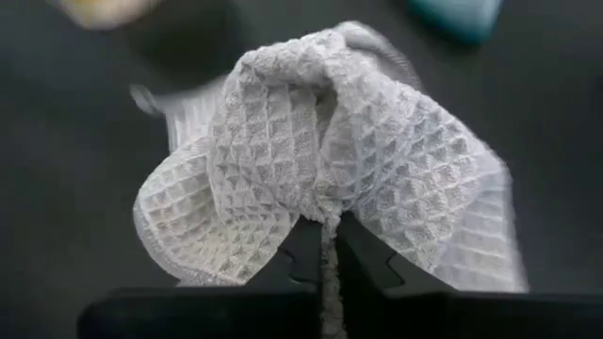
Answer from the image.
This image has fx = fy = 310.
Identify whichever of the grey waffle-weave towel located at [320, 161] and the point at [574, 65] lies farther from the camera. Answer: The point at [574, 65] is further.
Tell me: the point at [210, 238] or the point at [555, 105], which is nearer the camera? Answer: Going with the point at [210, 238].
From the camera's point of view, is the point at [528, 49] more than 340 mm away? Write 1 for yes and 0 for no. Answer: 0
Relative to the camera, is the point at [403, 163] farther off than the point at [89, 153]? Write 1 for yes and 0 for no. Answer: 0
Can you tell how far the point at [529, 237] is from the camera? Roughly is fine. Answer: Around 151 mm.
